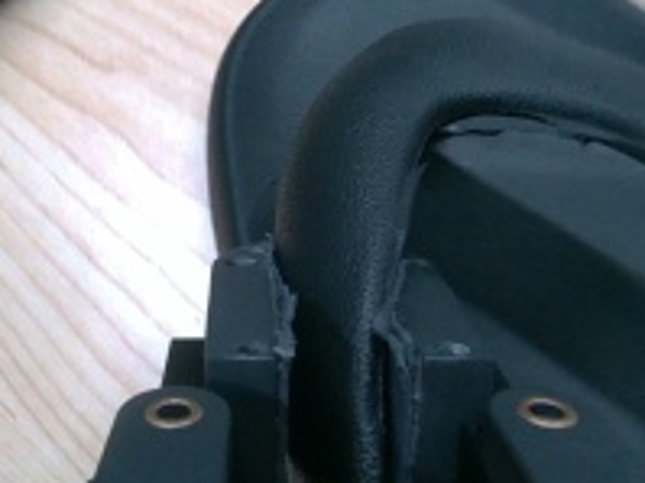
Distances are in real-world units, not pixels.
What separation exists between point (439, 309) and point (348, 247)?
1.4 centimetres

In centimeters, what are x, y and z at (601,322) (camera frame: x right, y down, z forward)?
(4.9, 1.4, 12.8)

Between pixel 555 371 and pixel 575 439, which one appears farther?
pixel 555 371

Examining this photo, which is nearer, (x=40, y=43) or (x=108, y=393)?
(x=108, y=393)

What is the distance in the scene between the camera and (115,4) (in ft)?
0.72

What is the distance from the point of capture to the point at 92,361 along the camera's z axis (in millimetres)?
158

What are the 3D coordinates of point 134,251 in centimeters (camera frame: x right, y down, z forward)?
(-4.7, 0.2, 17.2)

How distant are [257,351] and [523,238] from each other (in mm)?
78

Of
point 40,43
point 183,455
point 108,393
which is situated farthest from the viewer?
point 40,43

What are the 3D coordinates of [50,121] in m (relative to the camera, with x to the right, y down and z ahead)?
(-0.079, -0.035, 0.198)

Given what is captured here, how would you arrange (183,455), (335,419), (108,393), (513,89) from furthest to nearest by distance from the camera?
(108,393) > (513,89) > (335,419) > (183,455)

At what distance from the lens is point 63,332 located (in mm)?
162

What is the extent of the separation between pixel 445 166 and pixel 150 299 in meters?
0.07

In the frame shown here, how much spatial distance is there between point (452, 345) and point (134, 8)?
0.590ft

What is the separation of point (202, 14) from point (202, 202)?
0.07 m

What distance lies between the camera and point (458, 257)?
143mm

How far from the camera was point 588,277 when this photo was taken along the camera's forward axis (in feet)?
0.43

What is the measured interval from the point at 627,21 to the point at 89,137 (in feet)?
0.47

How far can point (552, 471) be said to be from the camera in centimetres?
6.3

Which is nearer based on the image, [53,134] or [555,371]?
[555,371]

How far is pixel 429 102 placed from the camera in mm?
114

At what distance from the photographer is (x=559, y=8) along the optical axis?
0.18m

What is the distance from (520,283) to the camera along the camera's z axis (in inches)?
5.38
